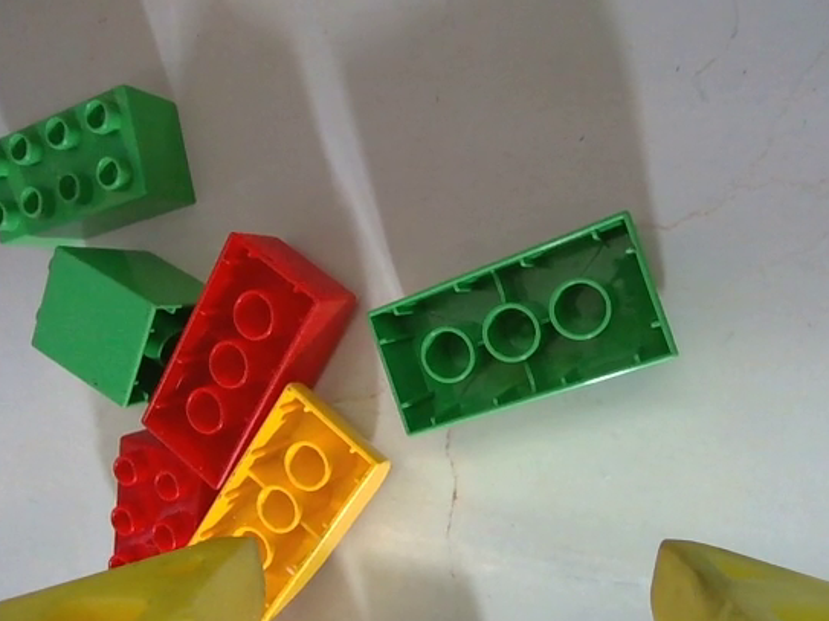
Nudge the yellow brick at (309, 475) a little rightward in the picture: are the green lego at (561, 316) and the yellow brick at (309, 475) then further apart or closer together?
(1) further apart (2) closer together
(2)
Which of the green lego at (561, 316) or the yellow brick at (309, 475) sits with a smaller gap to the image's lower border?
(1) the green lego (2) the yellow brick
(2)
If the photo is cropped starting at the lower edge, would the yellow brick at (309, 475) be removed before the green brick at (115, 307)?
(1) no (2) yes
(2)
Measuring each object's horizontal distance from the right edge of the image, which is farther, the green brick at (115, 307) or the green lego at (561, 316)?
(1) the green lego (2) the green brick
(2)
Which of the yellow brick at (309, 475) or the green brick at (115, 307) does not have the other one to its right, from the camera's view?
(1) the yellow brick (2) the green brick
(1)
